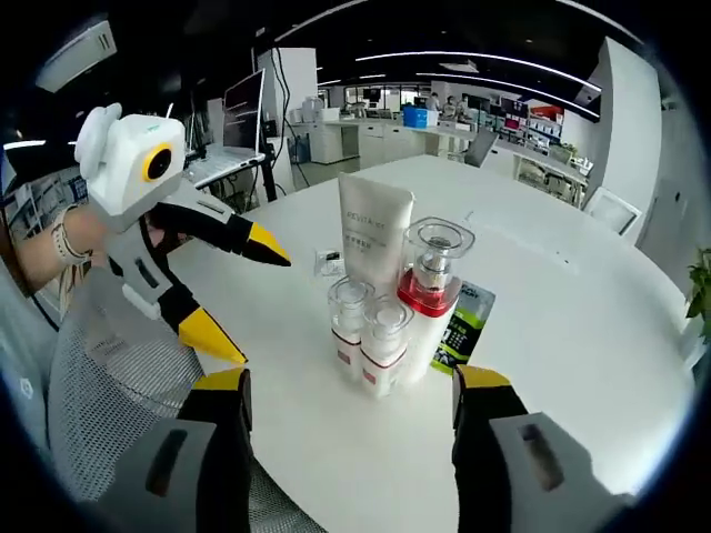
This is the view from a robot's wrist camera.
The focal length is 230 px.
Operator: How far into the scene is the tube at column 374, row 239, counting from the camera? Roughly is fine. Answer in a sentence.
Robot: It's about 16 centimeters away.
Operator: Is the separation between the point at column 296, row 291 and the camera under 60 centimeters? True or false?
Robot: true
Operator: Ranking the point at column 268, row 80 and the point at column 413, row 358 by distance from the camera, which comes out farther? Answer in a sentence.
Robot: The point at column 268, row 80 is more distant.
Operator: Which is the more distant of the point at column 372, row 100 and the point at column 253, row 355? Answer in a sentence.
Robot: The point at column 372, row 100 is farther.
Operator: Can you tell how far the point at column 489, row 308 is from the camera? Roughly is fine. Tell me briefly.
Robot: Approximately 28 centimeters.
Operator: What depth would a depth sensor at the camera report for the point at column 283, row 432? Roughly is fine. Tell me briefly.
Robot: Roughly 18 centimeters from the viewpoint.
Operator: How much is the distance from the tube at column 374, row 239 to the point at column 489, row 308? Roughly is fine. Answer in a sentence.
Robot: I get 23 centimeters.
Operator: How far is the point at column 296, row 291 away from the point at column 413, row 358? Roughly is fine. Tell me briefly.
Robot: Approximately 21 centimeters.
